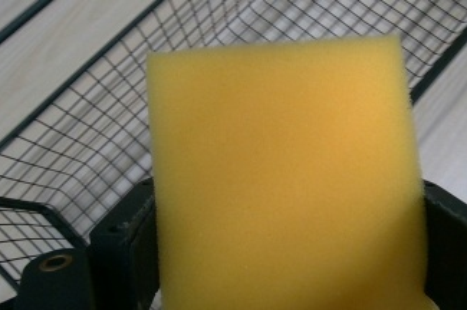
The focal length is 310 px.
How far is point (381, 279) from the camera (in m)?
0.079
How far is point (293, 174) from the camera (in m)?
0.079
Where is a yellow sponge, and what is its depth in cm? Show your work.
Pixel: (285, 194)
Endpoints: (156, 206), (422, 189)
Size in pixels = √((422 − 156)² + (206 − 189)²) = 267 px
Actual size ≈ 6.9 cm
Depth = focal length × actual size / size in pixels = 310 × 6.9 / 267 = 8.0 cm
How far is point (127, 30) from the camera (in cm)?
17.8
